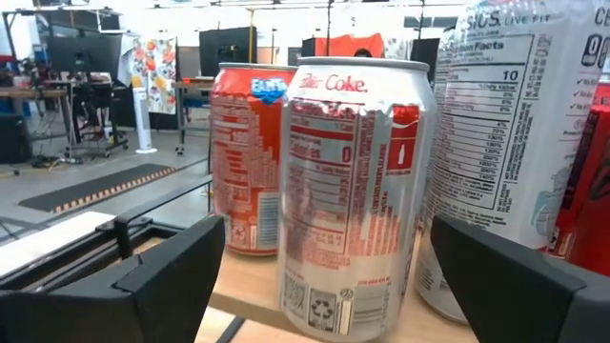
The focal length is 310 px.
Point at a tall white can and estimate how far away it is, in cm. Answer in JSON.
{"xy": [505, 134], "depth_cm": 12.5}
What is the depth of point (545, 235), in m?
0.136
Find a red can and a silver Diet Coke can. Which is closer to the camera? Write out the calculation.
Red can: at (243, 157), depth ≈ 18.4 cm
Silver Diet Coke can: at (353, 191), depth ≈ 11.6 cm
Comparison: 11.6 < 18.4
Answer: silver Diet Coke can
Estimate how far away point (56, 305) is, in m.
0.042
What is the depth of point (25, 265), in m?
0.394
